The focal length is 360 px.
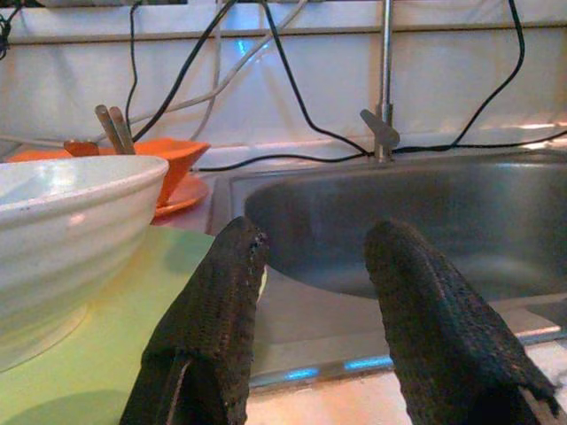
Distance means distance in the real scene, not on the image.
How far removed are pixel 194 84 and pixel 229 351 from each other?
0.503 metres

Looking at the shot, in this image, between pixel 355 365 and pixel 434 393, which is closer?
pixel 434 393

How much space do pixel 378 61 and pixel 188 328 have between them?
0.571 meters

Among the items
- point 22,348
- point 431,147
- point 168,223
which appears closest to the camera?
point 22,348

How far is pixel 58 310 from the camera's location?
4.94 inches

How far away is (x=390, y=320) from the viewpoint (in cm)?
8.2

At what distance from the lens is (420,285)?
0.071m

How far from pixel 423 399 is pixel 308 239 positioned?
1.422ft

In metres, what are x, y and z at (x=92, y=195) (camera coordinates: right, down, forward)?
(-0.058, -0.006, 0.106)

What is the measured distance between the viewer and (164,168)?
15.2cm

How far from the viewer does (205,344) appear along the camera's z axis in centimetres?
6.0

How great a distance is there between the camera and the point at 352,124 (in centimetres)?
57.7

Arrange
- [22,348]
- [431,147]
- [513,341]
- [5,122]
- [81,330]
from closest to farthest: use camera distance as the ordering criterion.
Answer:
[513,341] < [22,348] < [81,330] < [5,122] < [431,147]

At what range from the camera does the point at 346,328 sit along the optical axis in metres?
0.154

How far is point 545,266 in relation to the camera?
0.498 m

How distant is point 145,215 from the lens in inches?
5.70

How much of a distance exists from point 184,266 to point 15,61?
481 mm

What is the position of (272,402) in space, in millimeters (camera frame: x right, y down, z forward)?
(-5, 63, 120)

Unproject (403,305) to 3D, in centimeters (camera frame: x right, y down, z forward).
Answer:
(2.4, 1.9, 7.5)

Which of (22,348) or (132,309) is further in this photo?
(132,309)

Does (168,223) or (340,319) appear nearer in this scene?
(340,319)

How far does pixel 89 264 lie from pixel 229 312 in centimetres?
8.2

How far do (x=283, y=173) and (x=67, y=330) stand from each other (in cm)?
38.1
